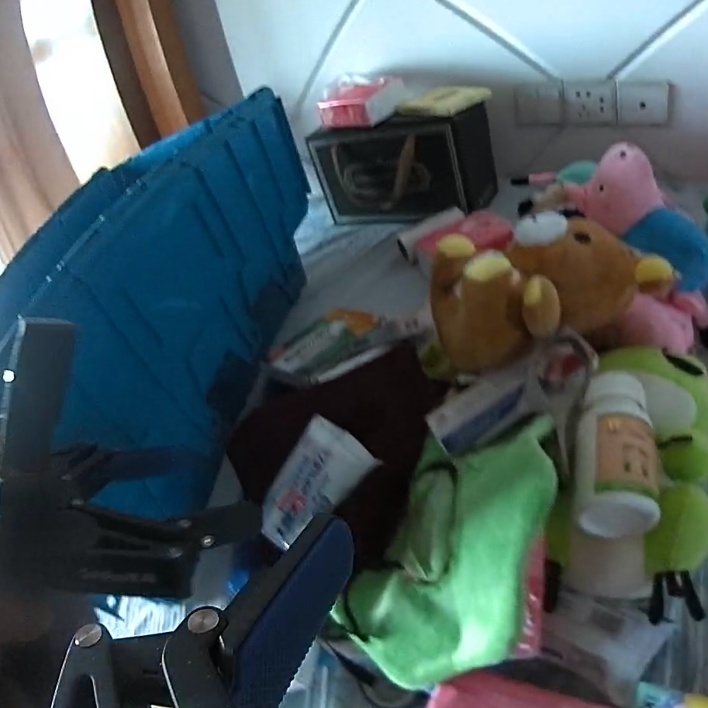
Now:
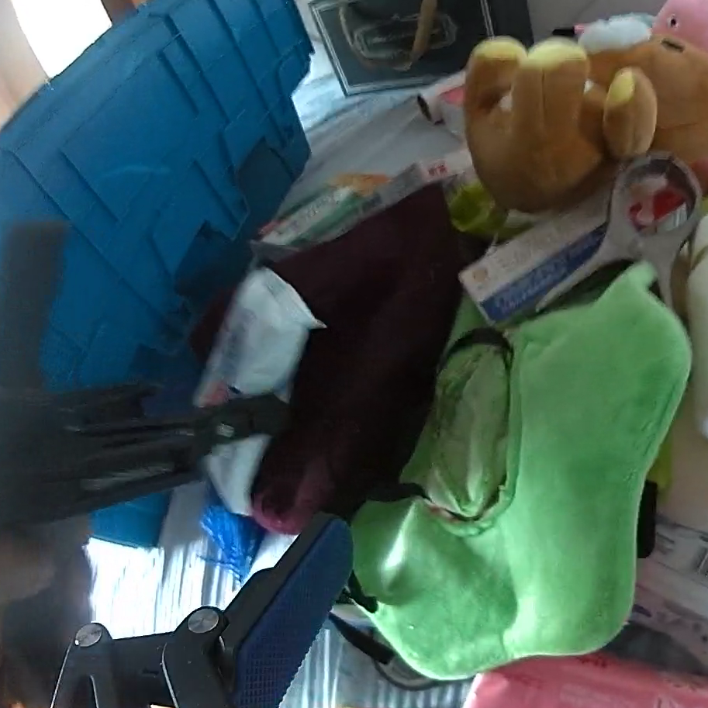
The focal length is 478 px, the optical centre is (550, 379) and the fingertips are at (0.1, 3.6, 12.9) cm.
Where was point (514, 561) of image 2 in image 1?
[459, 607]
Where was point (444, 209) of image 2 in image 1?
[416, 361]
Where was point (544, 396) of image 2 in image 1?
[476, 504]
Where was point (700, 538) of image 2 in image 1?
[593, 600]
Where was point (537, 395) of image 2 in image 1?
[473, 503]
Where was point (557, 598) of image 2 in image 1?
[486, 632]
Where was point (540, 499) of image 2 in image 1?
[474, 569]
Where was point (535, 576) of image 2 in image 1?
[472, 617]
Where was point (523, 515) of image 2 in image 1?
[465, 577]
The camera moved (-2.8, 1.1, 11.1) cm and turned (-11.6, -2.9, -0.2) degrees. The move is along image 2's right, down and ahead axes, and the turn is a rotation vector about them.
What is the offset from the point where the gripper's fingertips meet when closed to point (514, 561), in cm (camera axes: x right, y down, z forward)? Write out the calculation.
Same point in image 1: (459, 607)
Lens distortion: too large to triangulate
Depth by eye: about 17.9 cm
Right of the camera: about -1.4 cm
Down from the camera: about 7.2 cm
From the fingertips = (right, down, depth) - fingertips = (-1.4, 7.2, 17.9) - (0.1, 3.6, 12.9) = (-1.5, 3.6, 5.0) cm
Would closing now pinch that exact spot? no
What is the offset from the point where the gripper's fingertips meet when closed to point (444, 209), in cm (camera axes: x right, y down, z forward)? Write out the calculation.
Same point in image 1: (416, 361)
Lens distortion: too large to triangulate
Depth by eye: about 27.9 cm
Right of the camera: about -6.6 cm
Down from the camera: about -10.6 cm
From the fingertips = (right, down, depth) - fingertips = (-6.6, -10.6, 27.9) - (0.1, 3.6, 12.9) = (-6.7, -14.2, 15.0) cm
Would closing now pinch that exact spot? no
